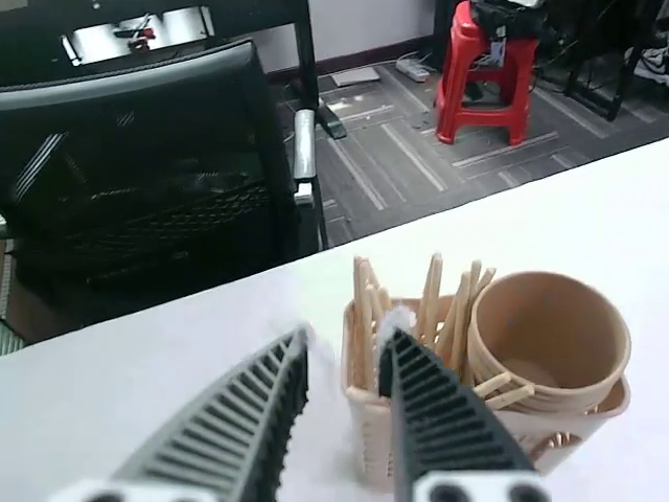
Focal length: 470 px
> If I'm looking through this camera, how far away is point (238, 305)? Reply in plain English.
The depth is 44.4 cm.
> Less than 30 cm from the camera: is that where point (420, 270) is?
no
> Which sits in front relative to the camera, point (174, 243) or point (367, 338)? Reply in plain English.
It looks like point (367, 338) is nearer.
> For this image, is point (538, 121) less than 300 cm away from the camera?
yes
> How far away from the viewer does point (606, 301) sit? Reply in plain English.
24.3 cm.
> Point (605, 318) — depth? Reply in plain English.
Around 24.4 cm.
